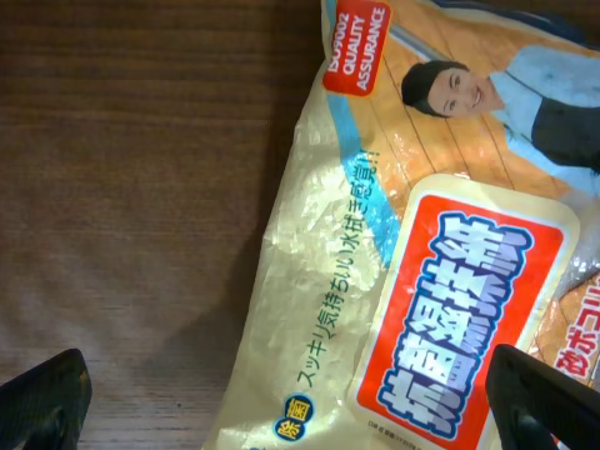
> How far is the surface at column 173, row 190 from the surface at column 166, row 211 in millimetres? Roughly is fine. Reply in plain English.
About 10 mm apart.
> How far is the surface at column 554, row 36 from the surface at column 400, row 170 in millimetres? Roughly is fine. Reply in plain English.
About 62 mm apart.
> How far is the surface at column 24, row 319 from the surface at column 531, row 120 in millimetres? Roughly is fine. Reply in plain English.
About 220 mm apart.
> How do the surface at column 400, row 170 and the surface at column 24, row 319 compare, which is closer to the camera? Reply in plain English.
The surface at column 400, row 170 is closer.
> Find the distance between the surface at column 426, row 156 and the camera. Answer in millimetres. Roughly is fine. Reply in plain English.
The depth is 127 mm.
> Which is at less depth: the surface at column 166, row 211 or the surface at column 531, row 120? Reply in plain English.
Going with the surface at column 531, row 120.
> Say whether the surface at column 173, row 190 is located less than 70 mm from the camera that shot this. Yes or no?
No
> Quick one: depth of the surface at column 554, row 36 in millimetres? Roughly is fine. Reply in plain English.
Depth: 125 mm.
